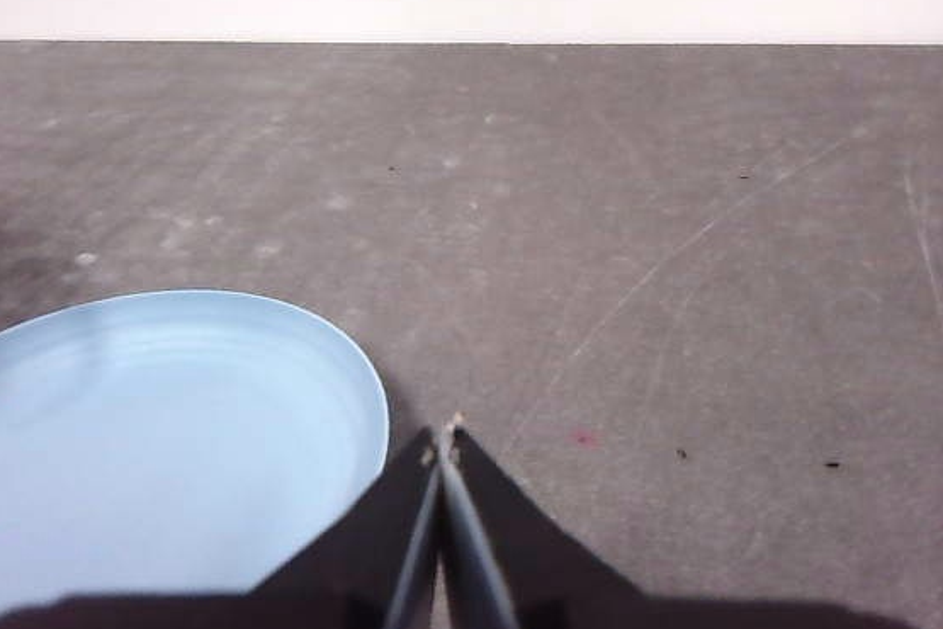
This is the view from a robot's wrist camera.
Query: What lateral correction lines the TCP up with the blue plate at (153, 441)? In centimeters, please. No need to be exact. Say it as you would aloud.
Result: left eleven centimetres
